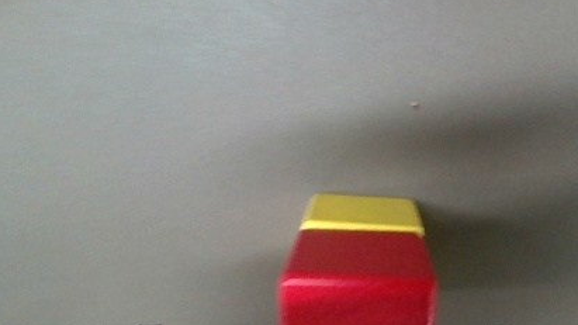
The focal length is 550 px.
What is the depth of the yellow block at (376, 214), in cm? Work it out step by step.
Physical span ≈ 5.0 cm
Opposite edges: (306, 211), (421, 217)
Apparent span = sqrt((421 - 306)^2 + (217 - 211)^2) = 115 px
Distance = focal length * physical span / apparent span = 550 * 5.0 / 115 = 23.9 cm
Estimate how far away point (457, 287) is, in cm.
27.0
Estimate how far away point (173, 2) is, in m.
0.251
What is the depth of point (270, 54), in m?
0.255
